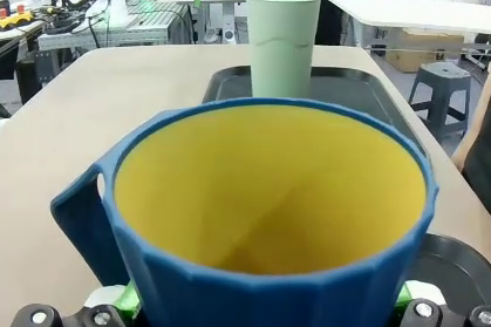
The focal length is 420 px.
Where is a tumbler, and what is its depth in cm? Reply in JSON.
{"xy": [284, 41], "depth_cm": 46.3}
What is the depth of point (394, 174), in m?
0.108
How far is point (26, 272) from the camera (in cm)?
29.4
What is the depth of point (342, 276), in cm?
6.5
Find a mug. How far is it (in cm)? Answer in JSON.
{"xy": [272, 240], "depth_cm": 14.1}
